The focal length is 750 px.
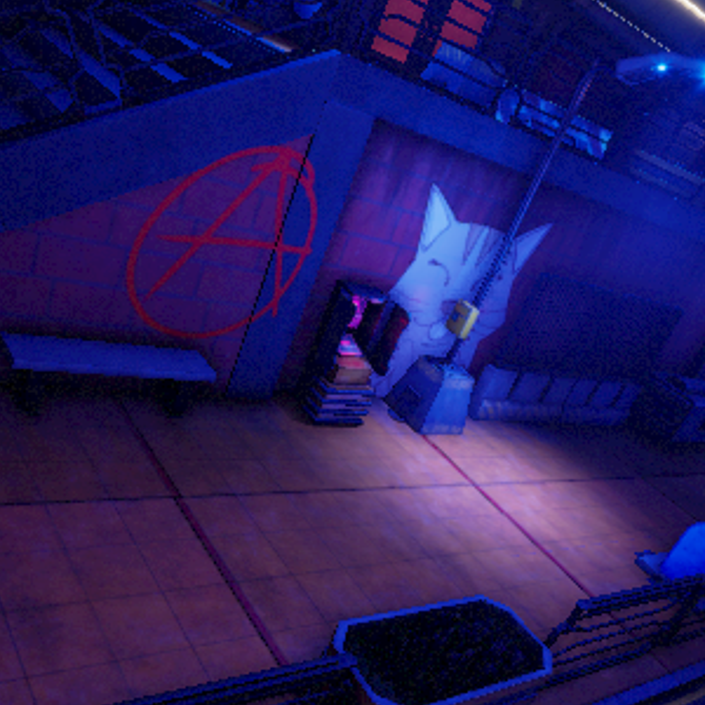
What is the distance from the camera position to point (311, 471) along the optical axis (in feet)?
32.3

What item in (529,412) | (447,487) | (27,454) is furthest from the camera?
(529,412)

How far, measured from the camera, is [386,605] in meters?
7.80

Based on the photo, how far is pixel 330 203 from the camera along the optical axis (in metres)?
10.3

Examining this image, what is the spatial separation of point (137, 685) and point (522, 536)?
20.8 feet

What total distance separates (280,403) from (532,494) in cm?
426

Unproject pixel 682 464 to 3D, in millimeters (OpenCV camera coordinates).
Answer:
(7205, 2516, 16323)

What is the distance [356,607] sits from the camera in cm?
757

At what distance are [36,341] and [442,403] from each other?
639cm

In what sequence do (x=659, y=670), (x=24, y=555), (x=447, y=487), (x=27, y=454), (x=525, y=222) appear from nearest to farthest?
1. (x=24, y=555)
2. (x=27, y=454)
3. (x=659, y=670)
4. (x=447, y=487)
5. (x=525, y=222)

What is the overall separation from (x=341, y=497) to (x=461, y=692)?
3903 millimetres

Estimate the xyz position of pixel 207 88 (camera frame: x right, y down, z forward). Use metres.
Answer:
(-1.58, -2.80, 8.76)

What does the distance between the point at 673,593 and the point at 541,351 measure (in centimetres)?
736

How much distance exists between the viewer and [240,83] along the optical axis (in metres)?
8.85

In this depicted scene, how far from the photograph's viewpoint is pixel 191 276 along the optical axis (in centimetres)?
967

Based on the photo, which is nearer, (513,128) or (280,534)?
(280,534)

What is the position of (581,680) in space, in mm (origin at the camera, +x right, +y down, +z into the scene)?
(2540, 3640, 7880)

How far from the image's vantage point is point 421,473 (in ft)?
36.2

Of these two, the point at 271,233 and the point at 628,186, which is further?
the point at 628,186

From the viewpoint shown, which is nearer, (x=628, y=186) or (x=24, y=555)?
(x=24, y=555)

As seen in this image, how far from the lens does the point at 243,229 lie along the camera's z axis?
977 cm

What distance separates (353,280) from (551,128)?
4.45m

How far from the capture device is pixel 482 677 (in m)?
6.08
